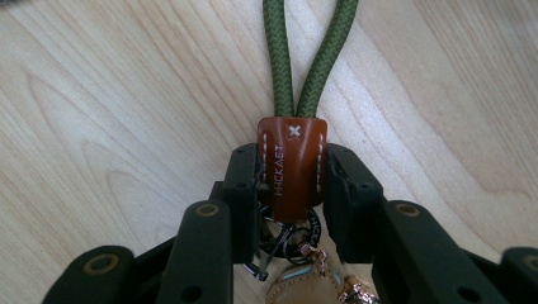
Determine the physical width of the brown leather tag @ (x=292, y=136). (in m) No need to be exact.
For the brown leather tag @ (x=292, y=136), the width is 0.02 m.
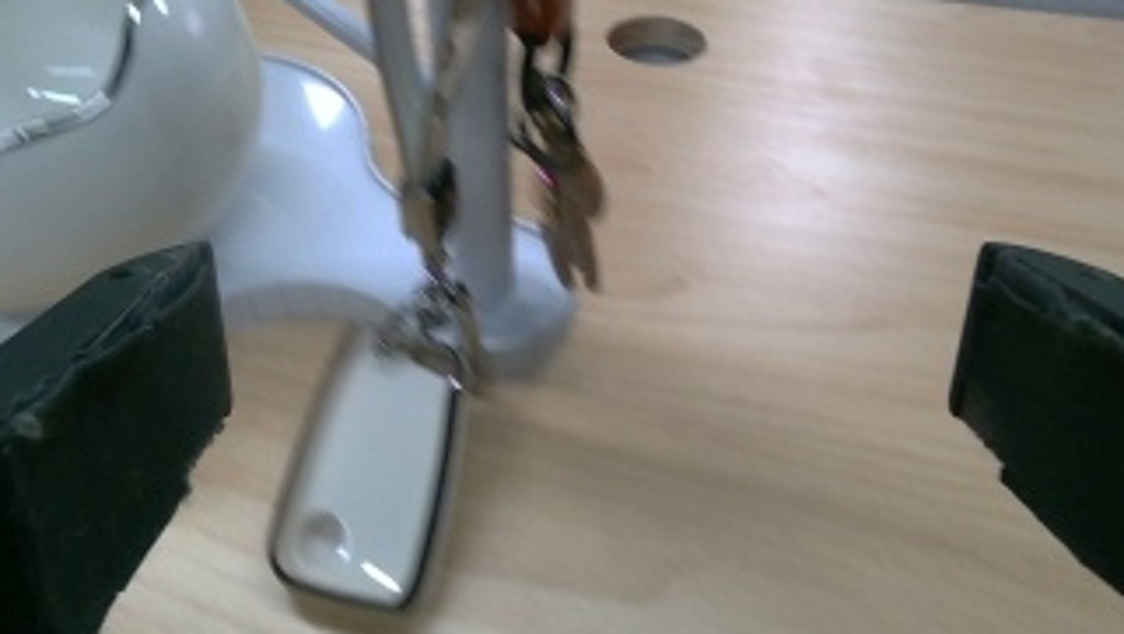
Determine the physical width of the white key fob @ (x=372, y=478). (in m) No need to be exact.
For the white key fob @ (x=372, y=478), the width is 0.04 m.
